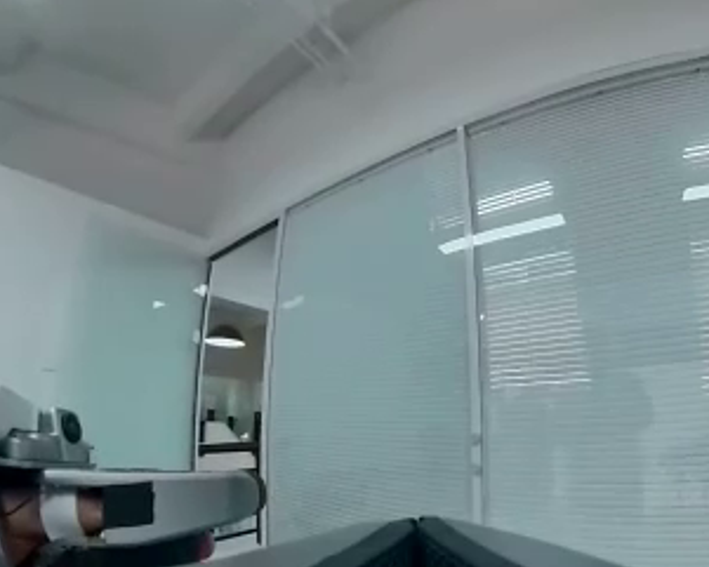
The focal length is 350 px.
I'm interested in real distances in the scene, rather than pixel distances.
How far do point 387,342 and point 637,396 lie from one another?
91.4 centimetres

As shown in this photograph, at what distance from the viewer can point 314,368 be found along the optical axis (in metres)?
1.661

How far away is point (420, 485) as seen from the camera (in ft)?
3.634

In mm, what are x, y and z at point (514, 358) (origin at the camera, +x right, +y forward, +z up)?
(509, 1042, -232)

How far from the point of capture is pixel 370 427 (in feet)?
4.383

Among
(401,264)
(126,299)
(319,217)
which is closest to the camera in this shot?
(401,264)

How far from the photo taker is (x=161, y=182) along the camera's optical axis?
2.895 m

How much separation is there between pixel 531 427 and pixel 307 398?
1.046 metres

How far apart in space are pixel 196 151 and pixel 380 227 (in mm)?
2390

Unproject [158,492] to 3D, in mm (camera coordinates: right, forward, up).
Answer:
(-92, 137, -89)

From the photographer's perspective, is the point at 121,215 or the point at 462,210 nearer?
the point at 462,210

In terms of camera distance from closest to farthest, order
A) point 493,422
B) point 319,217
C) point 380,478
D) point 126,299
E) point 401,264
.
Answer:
1. point 493,422
2. point 380,478
3. point 401,264
4. point 319,217
5. point 126,299

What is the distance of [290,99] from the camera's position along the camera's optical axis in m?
2.692

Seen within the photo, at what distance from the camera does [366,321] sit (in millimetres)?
1518

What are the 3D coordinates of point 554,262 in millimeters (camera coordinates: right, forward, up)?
(645, 1057, 88)

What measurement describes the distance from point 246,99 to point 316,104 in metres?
0.943

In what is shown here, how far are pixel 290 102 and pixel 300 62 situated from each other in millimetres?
323

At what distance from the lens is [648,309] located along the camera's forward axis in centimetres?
81.4

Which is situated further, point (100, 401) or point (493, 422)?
point (100, 401)

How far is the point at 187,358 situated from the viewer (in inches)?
102.13

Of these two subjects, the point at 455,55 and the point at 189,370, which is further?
the point at 189,370

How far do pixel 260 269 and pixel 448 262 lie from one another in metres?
1.666

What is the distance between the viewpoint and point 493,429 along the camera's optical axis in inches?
39.50
